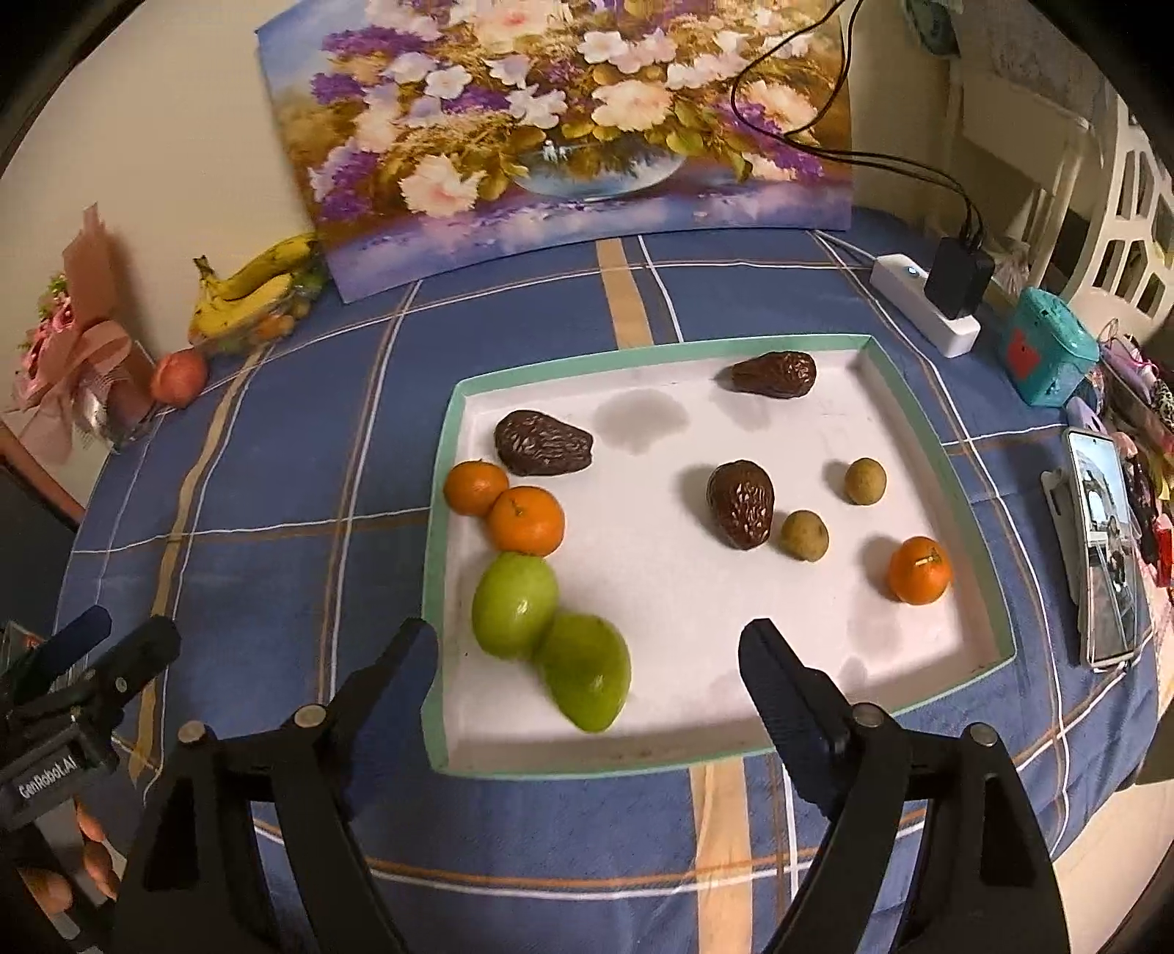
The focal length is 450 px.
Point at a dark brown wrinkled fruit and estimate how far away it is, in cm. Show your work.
Location: (739, 494)
Endpoints: (729, 463), (757, 545)
Size in pixels = sqrt((757 - 729)^2 + (545 - 463)^2) = 87 px
Physical size ≈ 4.3 cm
Distance from the camera = focal length * physical size / size in pixels = 450 * 4.3 / 87 = 22.2 cm
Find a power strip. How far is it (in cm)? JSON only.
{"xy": [899, 276], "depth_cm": 29.2}
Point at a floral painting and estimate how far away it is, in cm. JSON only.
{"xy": [446, 133], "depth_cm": 30.6}
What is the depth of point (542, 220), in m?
0.384
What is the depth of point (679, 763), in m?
0.156
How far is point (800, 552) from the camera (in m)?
0.201
